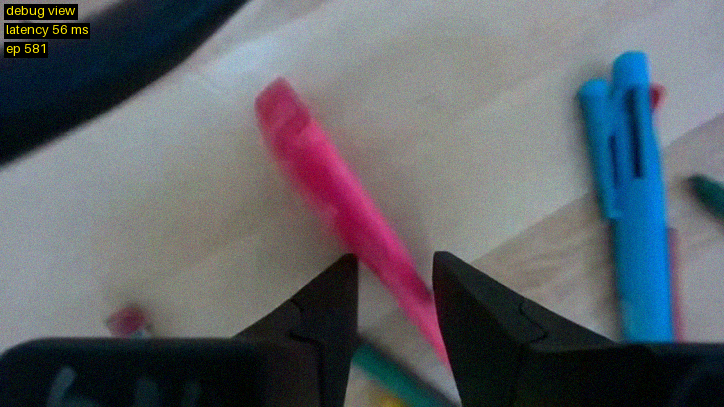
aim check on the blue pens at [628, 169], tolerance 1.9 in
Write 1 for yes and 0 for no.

0

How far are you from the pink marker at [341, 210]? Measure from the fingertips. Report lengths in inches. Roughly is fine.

1 in.

